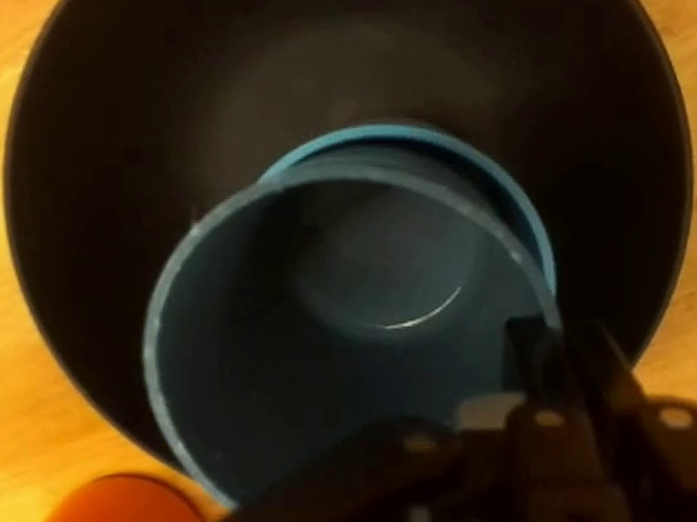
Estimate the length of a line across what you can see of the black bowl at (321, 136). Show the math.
Physical size ~ 16.2 cm
Edges: (6, 212), (665, 54)
Size in pixels = sqrt((665 - 6)**2 + (212 - 54)**2) = 678 px
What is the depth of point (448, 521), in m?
0.121
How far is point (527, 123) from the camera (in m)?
0.276
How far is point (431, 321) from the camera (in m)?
0.245
